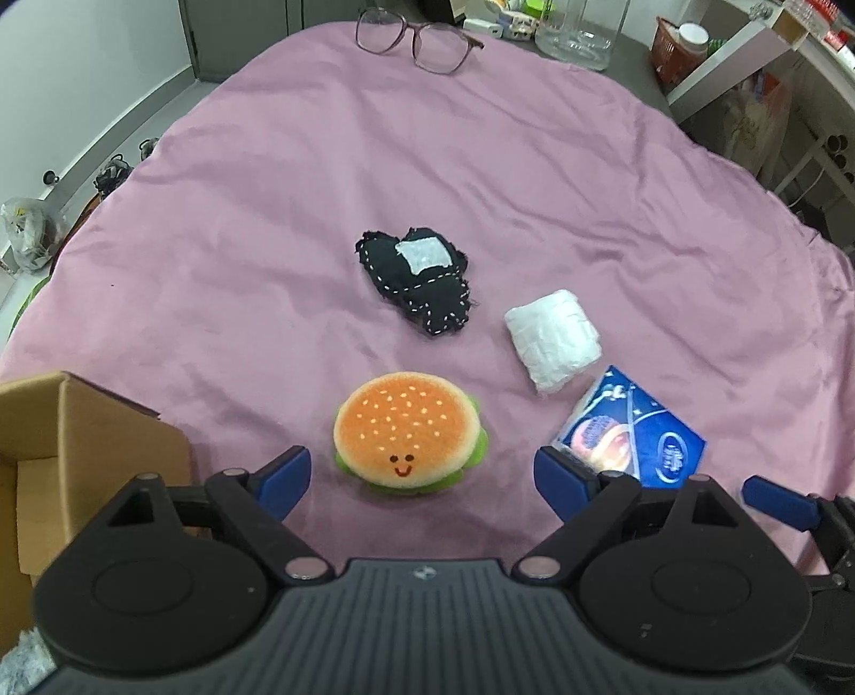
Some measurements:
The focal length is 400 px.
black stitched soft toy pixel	(417, 281)
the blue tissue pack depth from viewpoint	0.166 meters.
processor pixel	Processor not found.
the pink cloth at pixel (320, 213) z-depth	0.228 meters.
